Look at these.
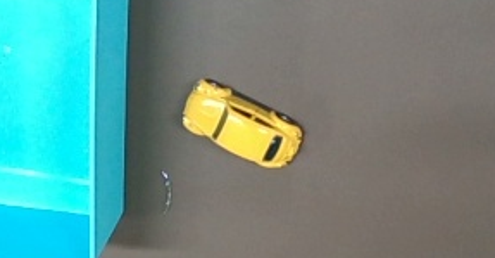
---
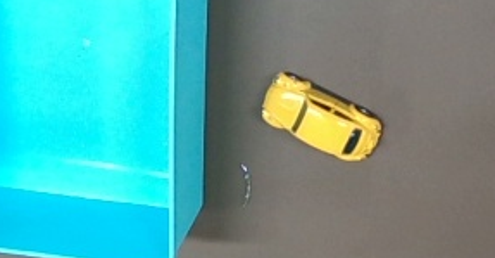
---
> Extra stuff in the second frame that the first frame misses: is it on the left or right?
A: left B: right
A: left
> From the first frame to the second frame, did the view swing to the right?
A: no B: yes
A: no
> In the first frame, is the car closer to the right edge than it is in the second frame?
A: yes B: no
B: no
